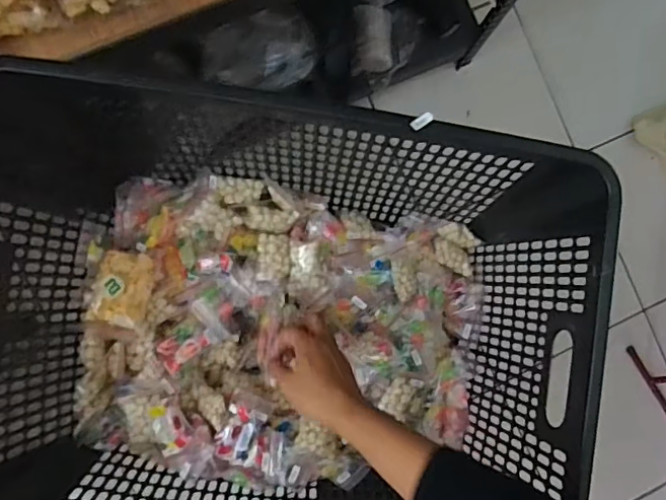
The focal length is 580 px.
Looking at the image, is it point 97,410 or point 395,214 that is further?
point 395,214

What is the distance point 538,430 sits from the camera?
56.8 centimetres

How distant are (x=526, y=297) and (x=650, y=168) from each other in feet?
3.09

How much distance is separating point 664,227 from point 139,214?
124.2 centimetres

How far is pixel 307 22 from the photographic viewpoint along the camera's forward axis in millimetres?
1019

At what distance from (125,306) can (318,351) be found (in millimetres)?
240

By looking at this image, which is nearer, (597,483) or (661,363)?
(661,363)

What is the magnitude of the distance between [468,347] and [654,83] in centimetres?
109.3

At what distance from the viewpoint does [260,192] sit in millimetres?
706

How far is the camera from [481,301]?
72.7cm

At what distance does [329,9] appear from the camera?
103.4cm

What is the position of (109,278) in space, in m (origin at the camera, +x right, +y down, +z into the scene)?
(-0.244, 0.033, 0.665)

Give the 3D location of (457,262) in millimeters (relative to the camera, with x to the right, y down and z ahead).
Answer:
(164, 17, 740)

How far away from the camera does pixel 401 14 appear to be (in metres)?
1.11

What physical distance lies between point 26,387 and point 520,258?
1.770 feet

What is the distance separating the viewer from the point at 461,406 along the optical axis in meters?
0.72

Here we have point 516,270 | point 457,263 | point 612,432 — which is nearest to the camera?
point 516,270

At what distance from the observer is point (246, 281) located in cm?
72.0

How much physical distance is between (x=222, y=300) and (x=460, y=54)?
30.79 inches

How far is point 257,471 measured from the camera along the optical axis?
668mm

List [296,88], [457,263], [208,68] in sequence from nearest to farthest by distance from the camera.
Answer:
[457,263], [208,68], [296,88]

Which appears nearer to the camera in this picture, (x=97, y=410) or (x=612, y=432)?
(x=97, y=410)

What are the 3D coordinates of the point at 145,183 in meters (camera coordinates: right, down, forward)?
(-0.223, -0.079, 0.726)
